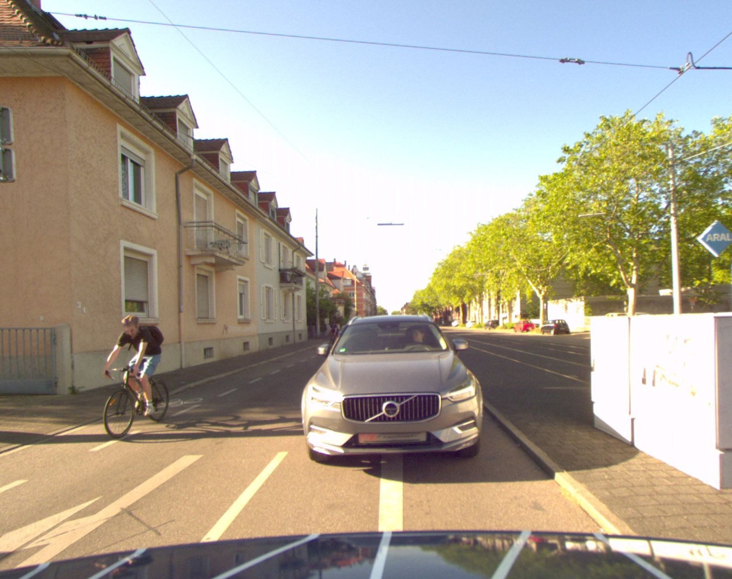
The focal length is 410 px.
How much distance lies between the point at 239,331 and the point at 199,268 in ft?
15.0

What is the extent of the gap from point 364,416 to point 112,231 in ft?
33.9

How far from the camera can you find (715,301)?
38.0 meters

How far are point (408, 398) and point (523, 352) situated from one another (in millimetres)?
15170

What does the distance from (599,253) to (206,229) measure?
32142mm

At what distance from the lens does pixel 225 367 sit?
15.5 metres

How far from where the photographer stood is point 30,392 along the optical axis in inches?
360

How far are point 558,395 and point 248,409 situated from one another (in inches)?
244

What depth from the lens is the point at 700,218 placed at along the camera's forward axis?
2431 cm

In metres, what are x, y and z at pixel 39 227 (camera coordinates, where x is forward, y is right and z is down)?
(9.79, -7.27, -1.32)

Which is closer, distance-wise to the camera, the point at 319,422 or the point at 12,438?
the point at 319,422

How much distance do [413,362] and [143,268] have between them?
35.0ft

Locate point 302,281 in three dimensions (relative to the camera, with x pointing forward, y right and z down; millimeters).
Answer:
(29726, -4447, -468)

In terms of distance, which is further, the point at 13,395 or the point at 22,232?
the point at 22,232

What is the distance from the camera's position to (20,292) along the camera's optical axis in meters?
9.72

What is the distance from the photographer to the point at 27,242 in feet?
32.1

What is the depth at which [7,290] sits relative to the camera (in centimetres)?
974

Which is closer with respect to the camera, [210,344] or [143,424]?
[143,424]

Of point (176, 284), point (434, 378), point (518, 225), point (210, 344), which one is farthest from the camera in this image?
point (518, 225)

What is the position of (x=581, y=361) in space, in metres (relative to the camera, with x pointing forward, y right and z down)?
(13.34, 7.35, 2.44)

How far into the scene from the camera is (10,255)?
9781 mm

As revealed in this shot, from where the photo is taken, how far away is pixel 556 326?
1510 inches

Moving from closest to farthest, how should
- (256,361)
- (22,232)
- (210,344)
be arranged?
(22,232), (210,344), (256,361)
